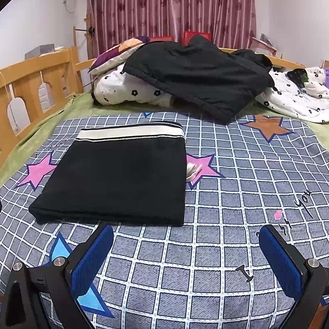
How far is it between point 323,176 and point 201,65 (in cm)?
53.7

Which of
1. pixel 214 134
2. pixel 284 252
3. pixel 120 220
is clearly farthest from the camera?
pixel 214 134

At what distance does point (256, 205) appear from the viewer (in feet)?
0.938

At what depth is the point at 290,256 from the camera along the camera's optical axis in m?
0.059

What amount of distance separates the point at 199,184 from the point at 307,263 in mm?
294

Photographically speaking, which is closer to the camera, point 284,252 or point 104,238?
point 284,252

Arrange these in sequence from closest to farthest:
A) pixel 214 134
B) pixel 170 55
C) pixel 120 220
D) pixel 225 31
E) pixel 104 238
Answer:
pixel 104 238
pixel 120 220
pixel 214 134
pixel 170 55
pixel 225 31

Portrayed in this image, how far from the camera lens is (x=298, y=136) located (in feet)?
1.421

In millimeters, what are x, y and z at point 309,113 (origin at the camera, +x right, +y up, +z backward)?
(708, 279, -616)

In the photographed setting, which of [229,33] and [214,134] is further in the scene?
[229,33]

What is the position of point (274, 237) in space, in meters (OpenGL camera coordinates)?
(0.062, -0.042, -0.079)

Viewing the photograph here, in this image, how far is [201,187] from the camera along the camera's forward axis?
0.338 meters

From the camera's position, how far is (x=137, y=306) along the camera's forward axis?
16.9 cm

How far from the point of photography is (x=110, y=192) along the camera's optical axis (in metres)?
0.301

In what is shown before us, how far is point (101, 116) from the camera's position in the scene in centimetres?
63.2

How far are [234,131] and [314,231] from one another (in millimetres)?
375

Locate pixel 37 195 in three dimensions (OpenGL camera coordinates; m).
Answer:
(-0.330, -0.071, -0.353)

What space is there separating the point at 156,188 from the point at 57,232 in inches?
8.44

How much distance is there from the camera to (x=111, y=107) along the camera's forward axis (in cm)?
78.9

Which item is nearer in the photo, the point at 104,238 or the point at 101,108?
the point at 104,238

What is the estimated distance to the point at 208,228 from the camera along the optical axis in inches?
10.21

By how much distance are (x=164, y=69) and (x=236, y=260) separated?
0.609 meters

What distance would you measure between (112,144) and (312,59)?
1.904 metres
